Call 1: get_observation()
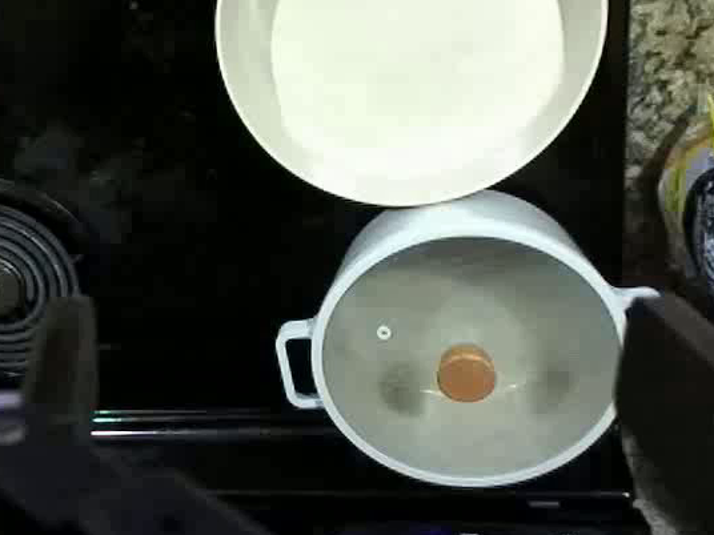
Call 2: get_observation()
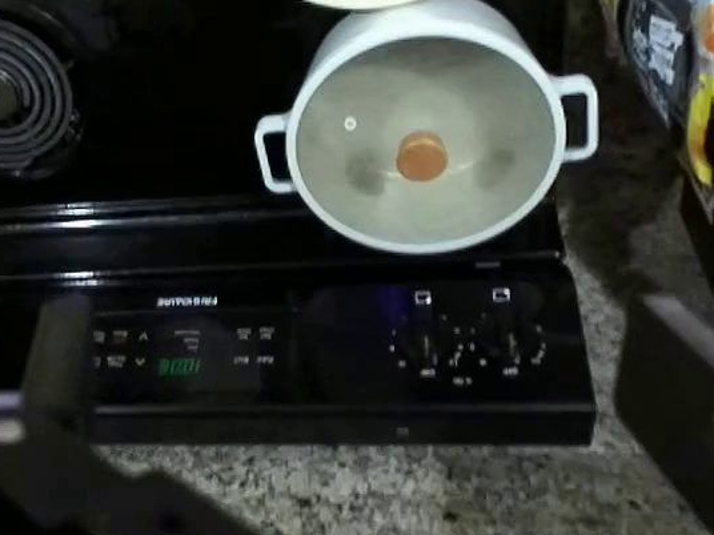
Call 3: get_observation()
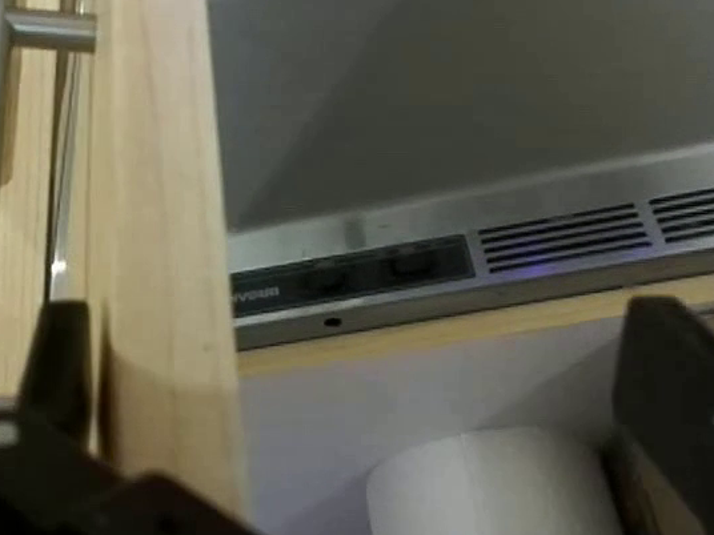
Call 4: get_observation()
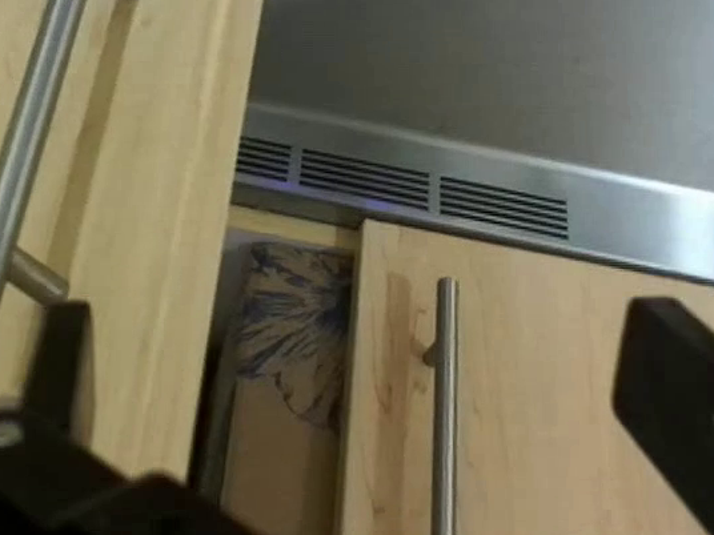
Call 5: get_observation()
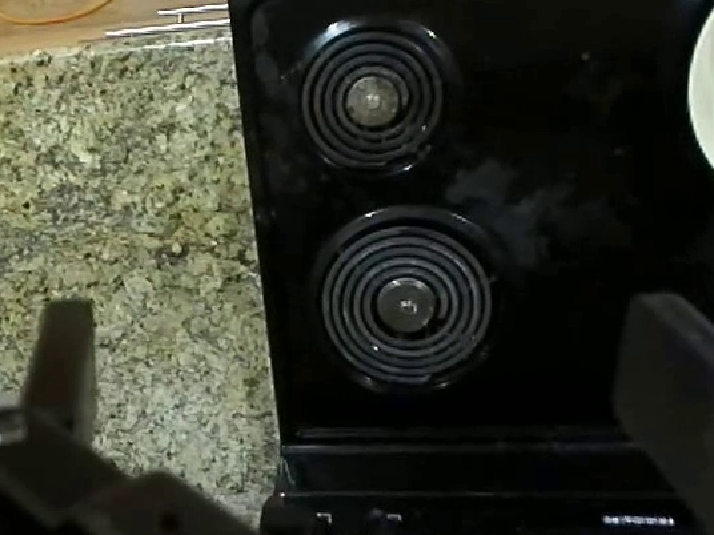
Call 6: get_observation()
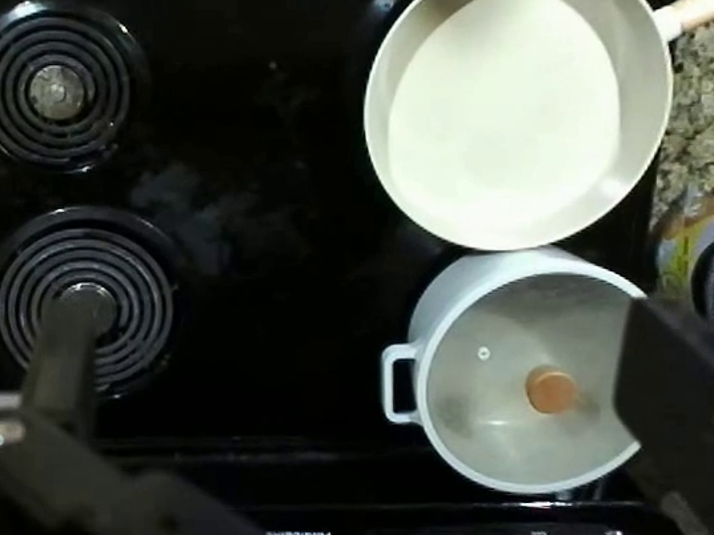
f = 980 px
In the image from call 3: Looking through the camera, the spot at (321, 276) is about 54 cm away.
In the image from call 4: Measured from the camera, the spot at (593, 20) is 60 cm away.
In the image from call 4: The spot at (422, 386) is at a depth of 56 cm.
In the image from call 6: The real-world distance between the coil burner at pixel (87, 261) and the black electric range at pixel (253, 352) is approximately 21 cm.
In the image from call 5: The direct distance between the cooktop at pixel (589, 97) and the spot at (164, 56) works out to 46 cm.
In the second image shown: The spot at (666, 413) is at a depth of 16 cm.
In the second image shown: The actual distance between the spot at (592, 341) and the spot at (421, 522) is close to 29 cm.
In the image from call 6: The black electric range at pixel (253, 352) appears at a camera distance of 106 cm.
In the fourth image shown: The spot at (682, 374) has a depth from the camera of 15 cm.
